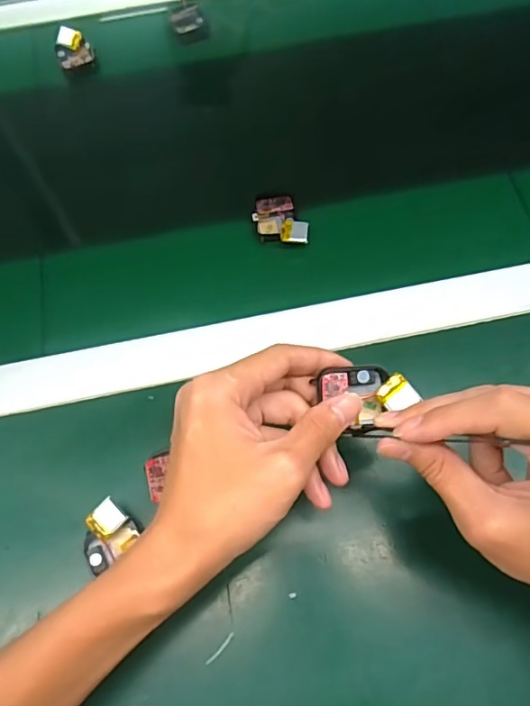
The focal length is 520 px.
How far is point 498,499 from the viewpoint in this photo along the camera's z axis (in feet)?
0.79

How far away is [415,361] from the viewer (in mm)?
389

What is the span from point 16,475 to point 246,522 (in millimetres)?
200

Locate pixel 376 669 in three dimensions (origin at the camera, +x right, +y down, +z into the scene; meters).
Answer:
(0.066, 0.187, 0.304)

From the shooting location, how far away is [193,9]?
542mm

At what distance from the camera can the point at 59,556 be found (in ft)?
1.10

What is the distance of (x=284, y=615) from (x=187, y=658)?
0.06 metres

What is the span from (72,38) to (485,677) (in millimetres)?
639

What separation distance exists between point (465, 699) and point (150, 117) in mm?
1179

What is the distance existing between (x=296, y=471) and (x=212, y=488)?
41 millimetres

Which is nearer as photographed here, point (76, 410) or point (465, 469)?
point (465, 469)

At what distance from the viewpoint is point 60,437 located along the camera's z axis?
1.212 feet

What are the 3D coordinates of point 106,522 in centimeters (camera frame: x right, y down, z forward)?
(-10.0, 10.7, 32.6)

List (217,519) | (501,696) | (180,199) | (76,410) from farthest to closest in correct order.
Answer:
1. (180,199)
2. (76,410)
3. (501,696)
4. (217,519)

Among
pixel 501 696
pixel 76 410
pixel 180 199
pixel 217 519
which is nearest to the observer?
pixel 217 519

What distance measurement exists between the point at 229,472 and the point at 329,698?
162 millimetres

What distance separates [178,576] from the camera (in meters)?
0.24

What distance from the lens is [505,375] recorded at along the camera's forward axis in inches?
14.87

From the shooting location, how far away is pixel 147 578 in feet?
0.78

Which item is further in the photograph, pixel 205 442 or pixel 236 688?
pixel 236 688

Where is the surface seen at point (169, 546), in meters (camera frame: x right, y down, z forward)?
(-0.046, 0.092, 0.246)

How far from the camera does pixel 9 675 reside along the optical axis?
0.23 meters

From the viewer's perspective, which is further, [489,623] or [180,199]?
[180,199]
